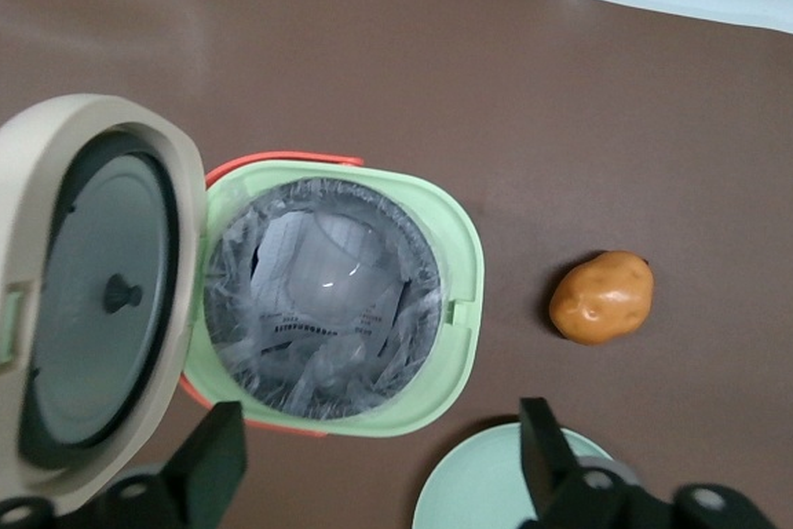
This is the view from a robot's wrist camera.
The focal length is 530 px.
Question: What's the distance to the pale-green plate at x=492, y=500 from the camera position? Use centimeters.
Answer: I'd say 46.3 cm.

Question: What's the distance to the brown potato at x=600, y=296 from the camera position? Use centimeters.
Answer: I'd say 42.7 cm.

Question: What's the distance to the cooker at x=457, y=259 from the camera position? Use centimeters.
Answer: I'd say 30.7 cm.

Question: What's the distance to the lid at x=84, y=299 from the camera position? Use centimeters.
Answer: I'd say 23.1 cm.

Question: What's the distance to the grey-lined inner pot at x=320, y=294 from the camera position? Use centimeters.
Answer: I'd say 31.1 cm.

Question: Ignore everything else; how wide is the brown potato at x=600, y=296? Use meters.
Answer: Probably around 0.092 m.

